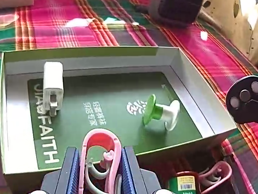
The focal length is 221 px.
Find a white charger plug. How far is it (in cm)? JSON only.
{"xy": [53, 92], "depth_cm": 21.1}
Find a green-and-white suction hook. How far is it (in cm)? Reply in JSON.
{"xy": [157, 111], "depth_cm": 23.0}
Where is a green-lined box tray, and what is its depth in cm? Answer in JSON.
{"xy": [206, 100], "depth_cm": 26.1}
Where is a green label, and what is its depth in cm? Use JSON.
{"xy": [184, 188], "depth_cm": 16.1}
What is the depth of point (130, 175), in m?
0.095
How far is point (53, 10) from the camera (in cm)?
39.5
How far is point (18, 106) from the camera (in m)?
0.224
